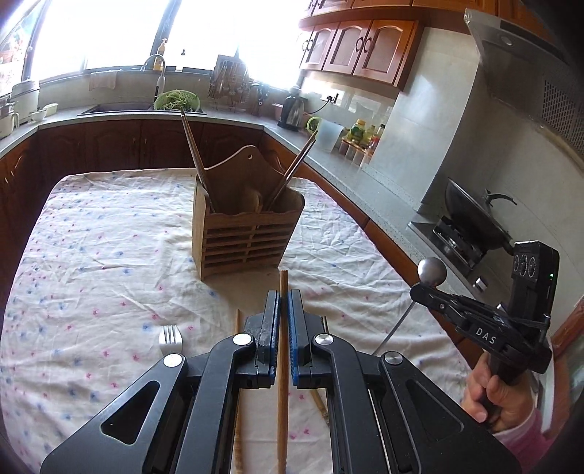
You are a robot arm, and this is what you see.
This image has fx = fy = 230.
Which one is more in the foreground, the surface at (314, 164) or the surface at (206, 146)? the surface at (314, 164)
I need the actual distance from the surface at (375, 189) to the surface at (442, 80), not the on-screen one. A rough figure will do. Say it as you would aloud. five hundred ninety-seven millimetres
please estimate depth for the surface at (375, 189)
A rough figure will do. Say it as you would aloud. eight hundred seventeen millimetres
